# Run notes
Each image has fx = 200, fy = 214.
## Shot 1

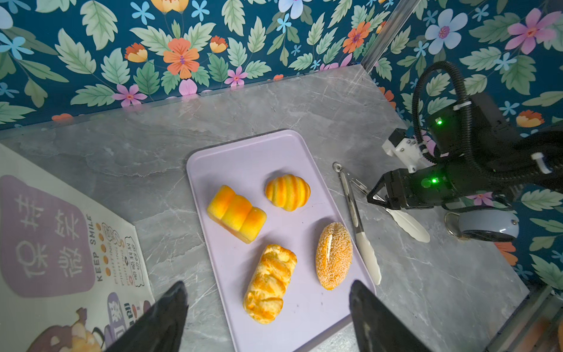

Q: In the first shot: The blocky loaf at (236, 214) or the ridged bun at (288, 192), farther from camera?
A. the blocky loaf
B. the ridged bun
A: B.
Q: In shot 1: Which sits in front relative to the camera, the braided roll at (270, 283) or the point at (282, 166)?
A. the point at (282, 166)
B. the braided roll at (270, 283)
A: B.
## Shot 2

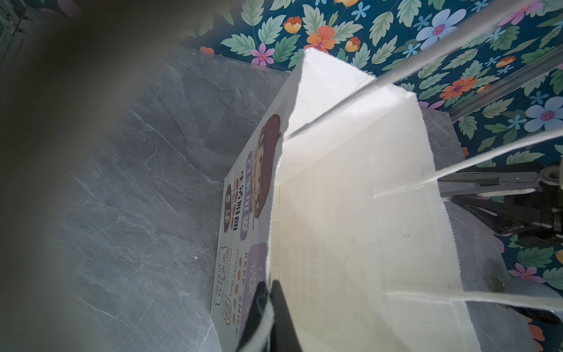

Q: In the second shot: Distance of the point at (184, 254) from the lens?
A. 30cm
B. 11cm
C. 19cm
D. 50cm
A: A.
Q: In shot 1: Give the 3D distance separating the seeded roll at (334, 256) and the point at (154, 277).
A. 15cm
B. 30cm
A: B.
